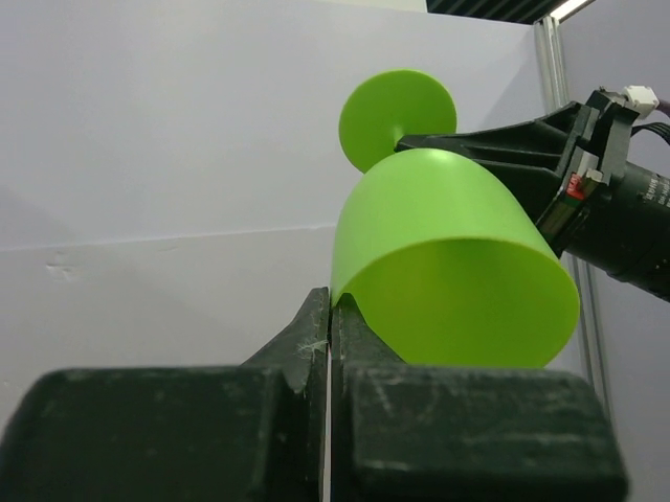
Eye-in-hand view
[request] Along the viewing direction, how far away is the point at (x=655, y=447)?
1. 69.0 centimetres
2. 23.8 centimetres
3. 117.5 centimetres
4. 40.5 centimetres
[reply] 1.
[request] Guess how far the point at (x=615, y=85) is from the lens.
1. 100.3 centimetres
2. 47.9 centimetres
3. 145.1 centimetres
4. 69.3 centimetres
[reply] 4.
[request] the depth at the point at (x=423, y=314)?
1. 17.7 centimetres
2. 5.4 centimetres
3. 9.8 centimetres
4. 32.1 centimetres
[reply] 1.
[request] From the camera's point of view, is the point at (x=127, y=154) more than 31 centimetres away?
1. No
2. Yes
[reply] 2.
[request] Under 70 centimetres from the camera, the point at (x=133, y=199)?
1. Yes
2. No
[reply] 1.
